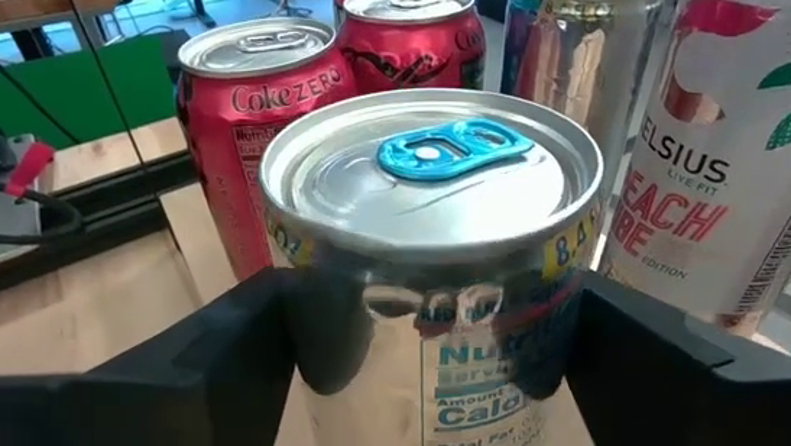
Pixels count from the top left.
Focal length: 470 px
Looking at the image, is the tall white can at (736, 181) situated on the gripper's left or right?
Right
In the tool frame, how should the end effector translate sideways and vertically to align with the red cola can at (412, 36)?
2 mm left, 50 mm up
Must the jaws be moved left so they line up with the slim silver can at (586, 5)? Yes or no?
No
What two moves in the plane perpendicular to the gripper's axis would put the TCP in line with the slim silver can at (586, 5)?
52 mm right, 61 mm up
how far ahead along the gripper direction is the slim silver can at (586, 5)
64 mm
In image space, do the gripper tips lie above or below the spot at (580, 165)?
Below
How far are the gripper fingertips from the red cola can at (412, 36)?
101 mm
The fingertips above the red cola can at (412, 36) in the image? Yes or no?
No
